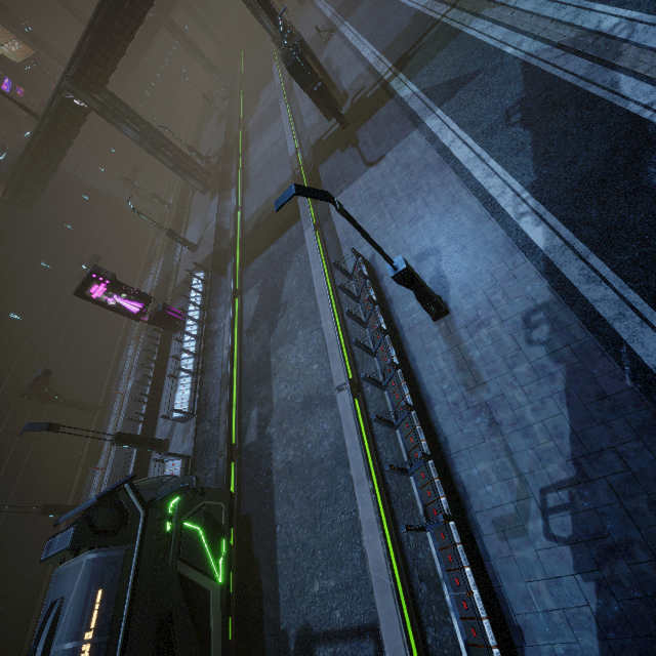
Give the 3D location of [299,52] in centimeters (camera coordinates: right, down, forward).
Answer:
(-146, -1426, 1700)

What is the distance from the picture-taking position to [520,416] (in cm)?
721

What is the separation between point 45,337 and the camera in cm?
2614

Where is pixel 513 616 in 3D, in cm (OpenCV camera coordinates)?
(337, 526, 598)

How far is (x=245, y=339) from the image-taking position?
18.2 m

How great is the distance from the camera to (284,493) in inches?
470

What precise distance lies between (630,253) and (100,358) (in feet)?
113

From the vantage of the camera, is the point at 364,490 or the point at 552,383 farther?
the point at 364,490

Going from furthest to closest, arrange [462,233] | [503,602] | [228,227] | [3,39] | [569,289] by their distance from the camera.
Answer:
[3,39]
[228,227]
[462,233]
[569,289]
[503,602]

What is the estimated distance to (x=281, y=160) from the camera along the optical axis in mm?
25906

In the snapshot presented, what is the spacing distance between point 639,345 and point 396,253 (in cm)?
716

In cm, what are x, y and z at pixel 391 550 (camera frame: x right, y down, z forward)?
(165, 584, 859)

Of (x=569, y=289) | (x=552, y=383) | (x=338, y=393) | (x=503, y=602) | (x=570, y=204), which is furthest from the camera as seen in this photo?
(x=338, y=393)

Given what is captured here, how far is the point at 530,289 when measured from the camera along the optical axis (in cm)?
820

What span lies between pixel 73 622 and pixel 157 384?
1208 centimetres

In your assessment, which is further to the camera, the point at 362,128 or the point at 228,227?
the point at 228,227

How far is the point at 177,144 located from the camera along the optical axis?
59062 millimetres

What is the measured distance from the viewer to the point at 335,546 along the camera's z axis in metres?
9.86

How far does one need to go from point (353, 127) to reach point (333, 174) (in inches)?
127

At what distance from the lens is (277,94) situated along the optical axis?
34.5 m

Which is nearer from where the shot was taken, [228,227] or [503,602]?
[503,602]

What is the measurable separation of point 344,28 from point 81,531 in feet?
113

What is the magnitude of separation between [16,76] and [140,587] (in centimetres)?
6414
